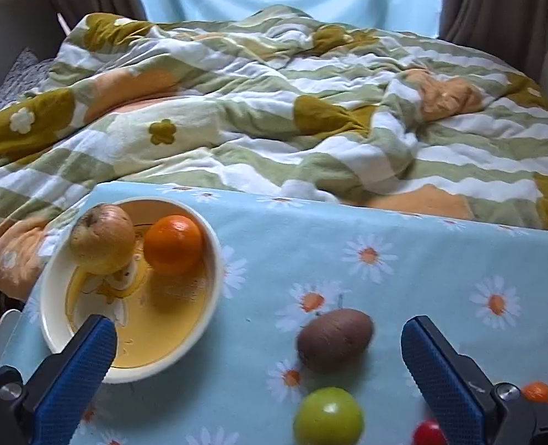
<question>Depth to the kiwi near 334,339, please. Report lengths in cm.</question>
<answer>24.7 centimetres</answer>
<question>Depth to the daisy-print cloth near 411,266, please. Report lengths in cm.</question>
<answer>31.7 centimetres</answer>
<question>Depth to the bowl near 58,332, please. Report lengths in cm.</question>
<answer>27.2 centimetres</answer>
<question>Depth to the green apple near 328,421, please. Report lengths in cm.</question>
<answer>19.8 centimetres</answer>
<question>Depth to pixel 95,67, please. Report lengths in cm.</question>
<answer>86.4 centimetres</answer>
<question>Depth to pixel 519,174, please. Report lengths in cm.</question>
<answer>56.8 centimetres</answer>
